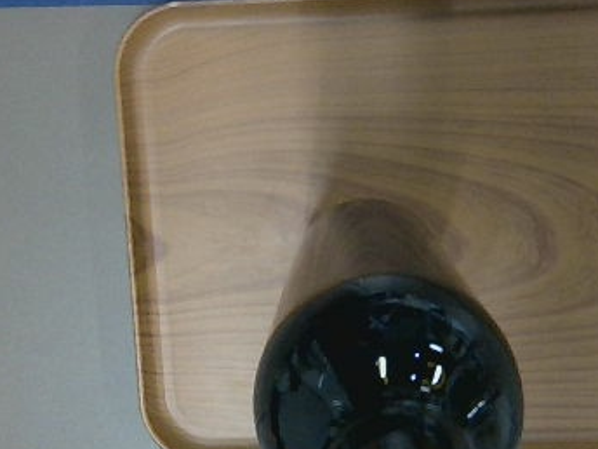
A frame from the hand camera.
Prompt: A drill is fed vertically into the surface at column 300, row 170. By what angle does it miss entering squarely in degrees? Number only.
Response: 1

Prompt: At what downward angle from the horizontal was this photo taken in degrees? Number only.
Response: 81

